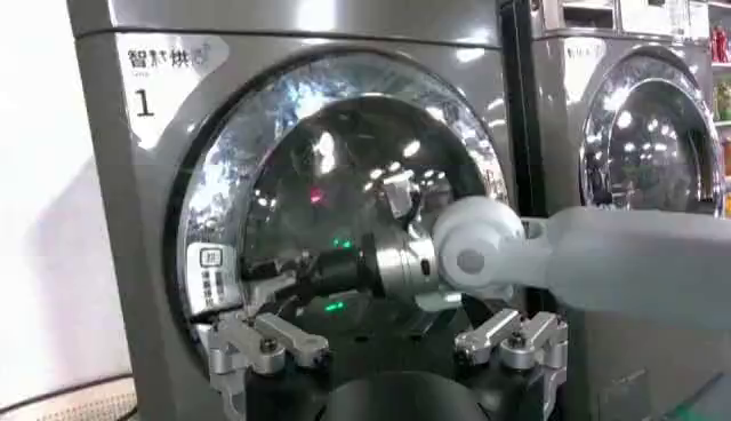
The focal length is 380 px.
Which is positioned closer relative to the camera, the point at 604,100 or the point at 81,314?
the point at 604,100

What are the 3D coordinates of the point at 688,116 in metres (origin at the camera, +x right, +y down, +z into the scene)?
(0.801, -0.247, 0.932)

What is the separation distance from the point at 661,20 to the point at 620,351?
0.748 m

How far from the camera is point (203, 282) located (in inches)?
19.62

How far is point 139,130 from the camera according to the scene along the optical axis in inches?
17.63

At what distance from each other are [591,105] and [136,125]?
2.612 feet

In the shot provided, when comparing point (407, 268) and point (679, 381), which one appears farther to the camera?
point (679, 381)

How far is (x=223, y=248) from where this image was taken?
0.508m

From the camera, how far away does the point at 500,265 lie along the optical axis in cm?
31.9

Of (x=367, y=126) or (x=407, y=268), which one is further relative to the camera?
(x=367, y=126)

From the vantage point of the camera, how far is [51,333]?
1.074 meters

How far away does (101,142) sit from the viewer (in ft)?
1.483

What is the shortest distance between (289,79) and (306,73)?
1.02 inches

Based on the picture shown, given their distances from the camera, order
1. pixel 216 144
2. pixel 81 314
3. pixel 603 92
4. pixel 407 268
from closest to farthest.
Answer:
pixel 407 268 → pixel 216 144 → pixel 603 92 → pixel 81 314

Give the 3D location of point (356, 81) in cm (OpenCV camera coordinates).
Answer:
(-1.4, -19.6, 55.5)

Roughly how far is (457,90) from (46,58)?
3.777 feet

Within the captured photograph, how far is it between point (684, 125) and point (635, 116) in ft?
0.725

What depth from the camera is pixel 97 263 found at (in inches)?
44.04

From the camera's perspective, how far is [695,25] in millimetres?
933

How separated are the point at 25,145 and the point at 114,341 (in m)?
0.609

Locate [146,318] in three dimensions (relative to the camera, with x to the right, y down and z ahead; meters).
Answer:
(-0.278, 0.130, 0.474)

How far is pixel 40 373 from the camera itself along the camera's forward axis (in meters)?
1.063

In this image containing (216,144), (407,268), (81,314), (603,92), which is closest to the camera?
(407,268)
